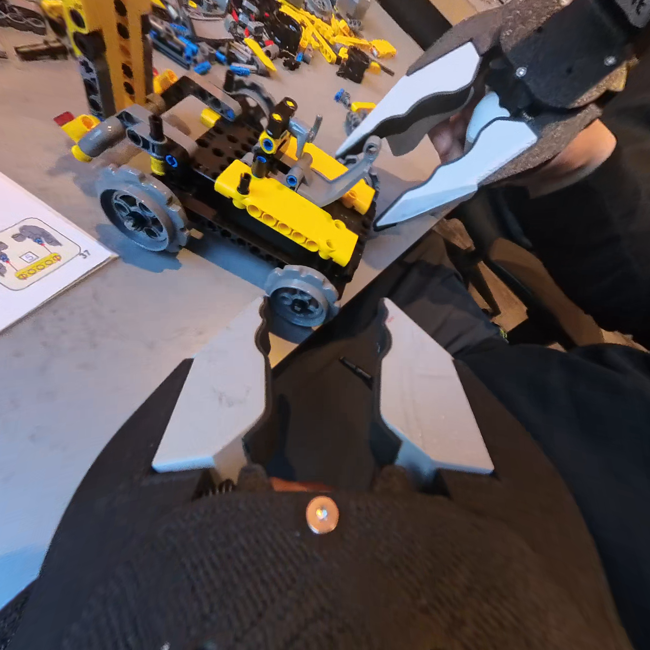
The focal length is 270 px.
Let me know the depth of pixel (x=519, y=16).
A. 6.2 inches B. 13.6 inches
A. 6.2 inches
depth of pixel (x=328, y=347)
A. 15.1 inches B. 21.5 inches C. 10.6 inches
C. 10.6 inches
At what distance from the camera does pixel (x=77, y=425) appear?
A. 2.2 inches B. 3.9 inches
B. 3.9 inches
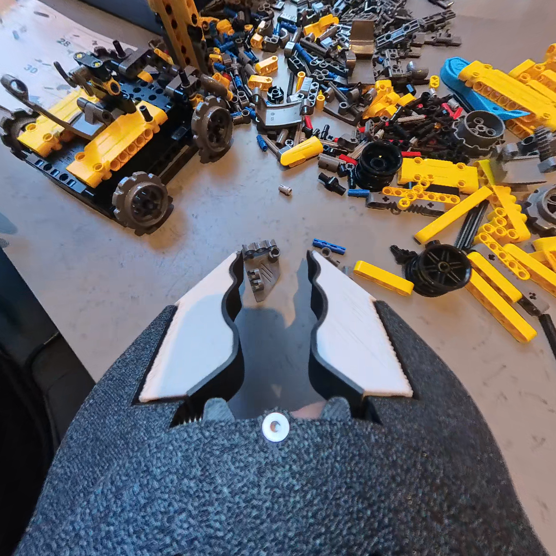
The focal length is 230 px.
Let me know the depth of pixel (x=369, y=204).
A. 14.4 inches B. 7.0 inches
B. 7.0 inches
depth of pixel (x=547, y=82)
A. 7.7 inches B. 59.9 inches C. 30.2 inches D. 15.2 inches
A. 7.7 inches
At what distance from the camera does pixel (x=150, y=425) appear?
A. 2.2 inches B. 4.6 inches
A. 2.2 inches
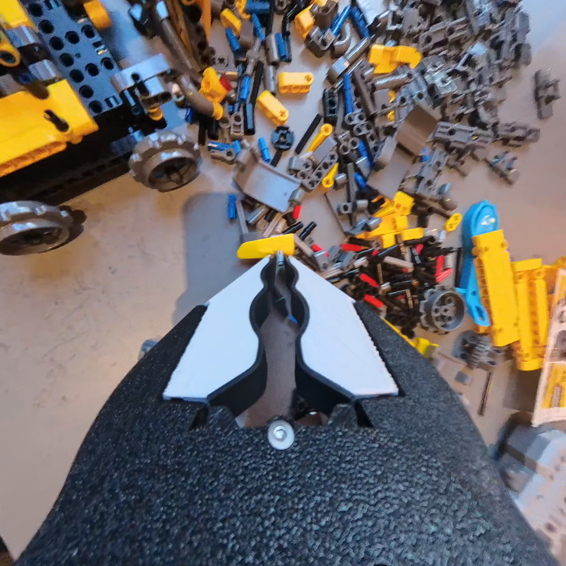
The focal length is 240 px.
Let me know the depth of pixel (x=77, y=198).
A. 5.8 inches B. 3.0 inches
A. 5.8 inches
depth of pixel (x=195, y=478)
A. 1.8 inches B. 17.8 inches C. 8.2 inches D. 3.8 inches
A. 1.8 inches
At what distance from the camera does pixel (x=272, y=141) appear?
A. 3.0 inches B. 1.4 inches C. 13.9 inches D. 6.5 inches
D. 6.5 inches
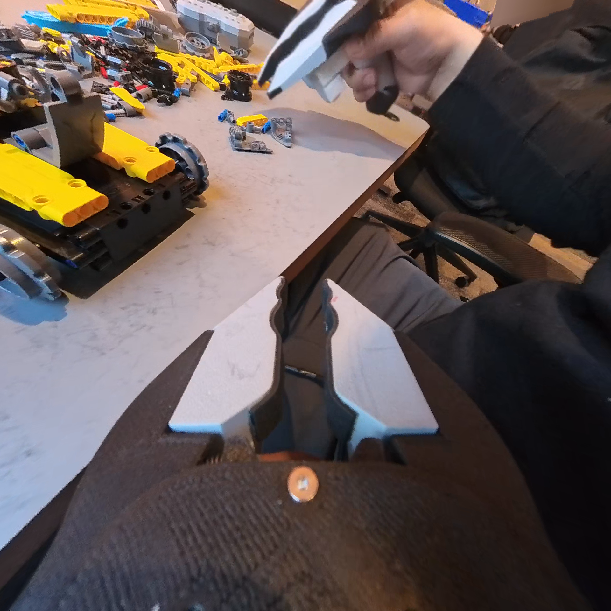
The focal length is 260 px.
Let me know the depth of pixel (x=375, y=147).
A. 24.4 inches B. 13.6 inches
B. 13.6 inches
depth of pixel (x=420, y=529)
A. 1.2 inches B. 0.9 inches C. 2.5 inches D. 1.7 inches
D. 1.7 inches
At what distance from the camera does pixel (x=409, y=31) appear?
A. 9.7 inches B. 29.5 inches C. 5.5 inches D. 16.9 inches
A. 9.7 inches
